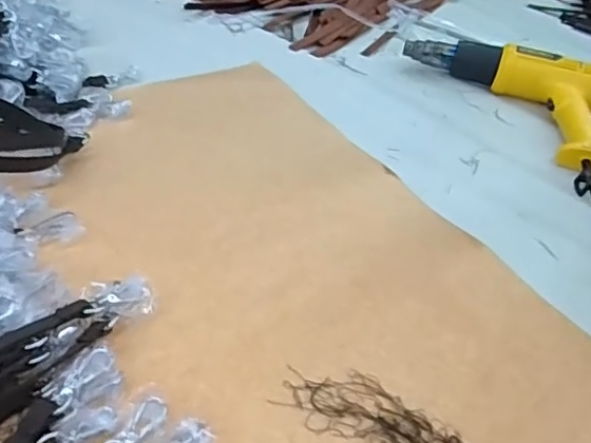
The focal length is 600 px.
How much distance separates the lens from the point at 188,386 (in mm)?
441

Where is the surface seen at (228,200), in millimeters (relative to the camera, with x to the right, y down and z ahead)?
(-69, -22, 608)

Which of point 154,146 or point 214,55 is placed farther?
point 214,55

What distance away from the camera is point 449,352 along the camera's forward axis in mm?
496

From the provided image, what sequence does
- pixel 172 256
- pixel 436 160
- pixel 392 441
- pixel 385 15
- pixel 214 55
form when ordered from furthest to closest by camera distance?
pixel 385 15 → pixel 214 55 → pixel 436 160 → pixel 172 256 → pixel 392 441

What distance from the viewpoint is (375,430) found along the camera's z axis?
17.08 inches

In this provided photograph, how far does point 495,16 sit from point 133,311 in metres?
0.91

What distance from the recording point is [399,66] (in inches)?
35.02

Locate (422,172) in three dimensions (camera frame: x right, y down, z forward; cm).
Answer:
(14.5, -5.7, 68.8)

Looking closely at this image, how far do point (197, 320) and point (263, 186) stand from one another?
0.19 metres

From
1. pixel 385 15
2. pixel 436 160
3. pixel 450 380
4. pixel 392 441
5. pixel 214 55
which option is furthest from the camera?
pixel 385 15

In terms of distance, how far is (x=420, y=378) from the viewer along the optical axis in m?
0.47

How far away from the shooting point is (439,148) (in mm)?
727

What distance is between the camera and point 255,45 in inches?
34.32

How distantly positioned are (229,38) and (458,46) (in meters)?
0.33

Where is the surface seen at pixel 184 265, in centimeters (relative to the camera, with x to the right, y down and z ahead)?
(-10.0, 3.8, 53.5)

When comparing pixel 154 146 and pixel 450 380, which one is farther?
pixel 154 146

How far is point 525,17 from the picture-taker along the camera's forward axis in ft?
3.60

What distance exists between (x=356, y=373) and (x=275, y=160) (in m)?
0.28

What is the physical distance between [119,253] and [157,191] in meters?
0.10

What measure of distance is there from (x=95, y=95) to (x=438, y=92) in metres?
0.47

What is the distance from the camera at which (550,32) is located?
1.05 metres

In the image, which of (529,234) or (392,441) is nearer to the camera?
(392,441)
